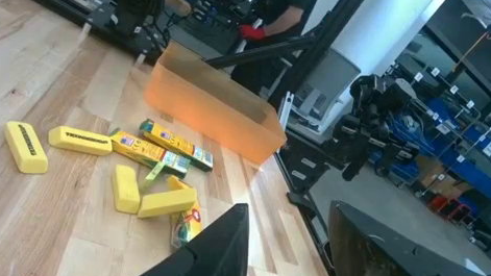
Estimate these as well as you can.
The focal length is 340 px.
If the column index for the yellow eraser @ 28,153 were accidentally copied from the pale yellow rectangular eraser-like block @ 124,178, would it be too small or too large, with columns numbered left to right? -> too large
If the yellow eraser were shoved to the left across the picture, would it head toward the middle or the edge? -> the edge
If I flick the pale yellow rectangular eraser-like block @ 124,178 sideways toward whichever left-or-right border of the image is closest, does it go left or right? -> left
